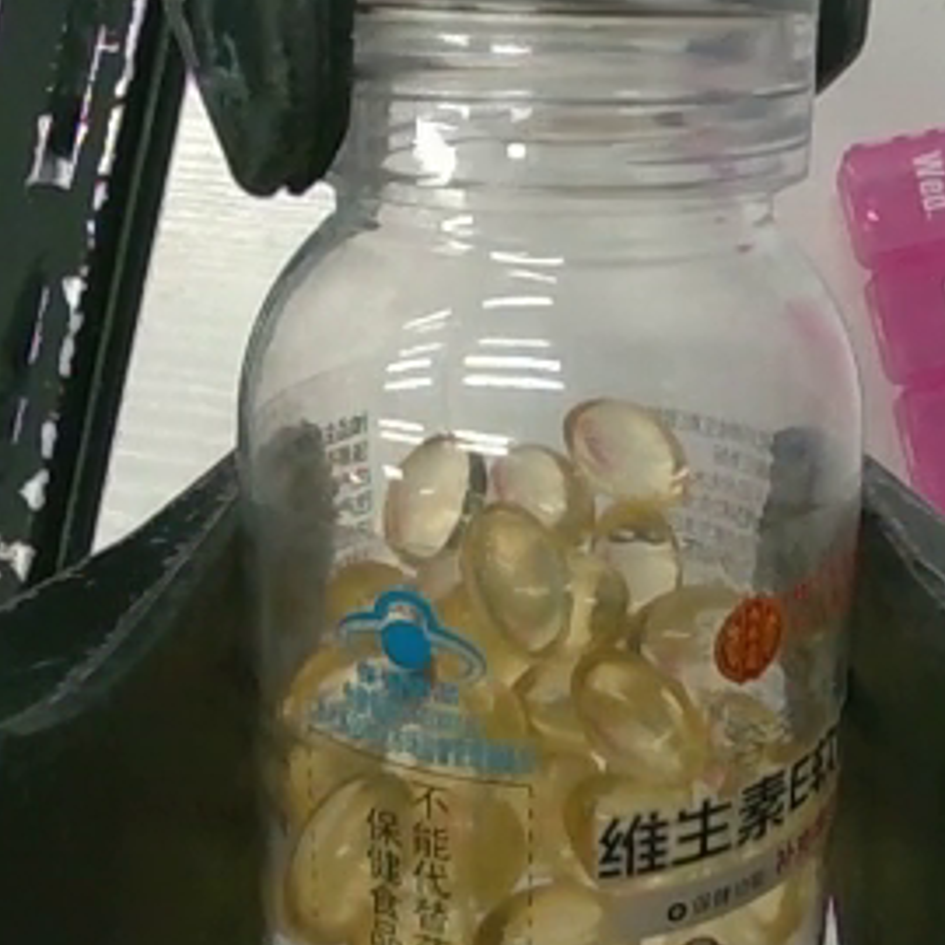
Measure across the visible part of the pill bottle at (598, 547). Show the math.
Actual span ≈ 4.7 cm
Edge pixels: (250, 547), (852, 547)
Span in the image = 852 - 250 = 602 px
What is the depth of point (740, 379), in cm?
9.4
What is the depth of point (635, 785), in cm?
9.4
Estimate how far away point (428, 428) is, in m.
0.093
